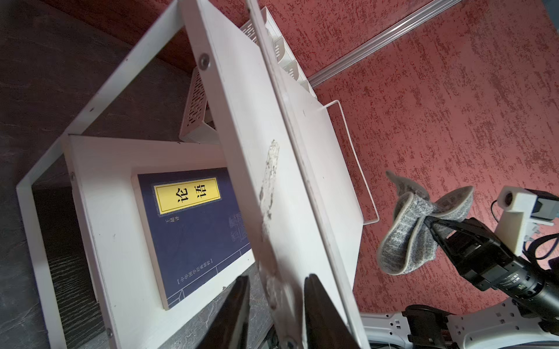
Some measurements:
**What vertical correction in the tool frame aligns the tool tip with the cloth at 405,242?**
Shift 14.4 centimeters down.

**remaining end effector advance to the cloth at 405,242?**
Approximately 16.9 centimeters.

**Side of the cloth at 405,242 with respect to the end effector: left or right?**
Right, no doubt.

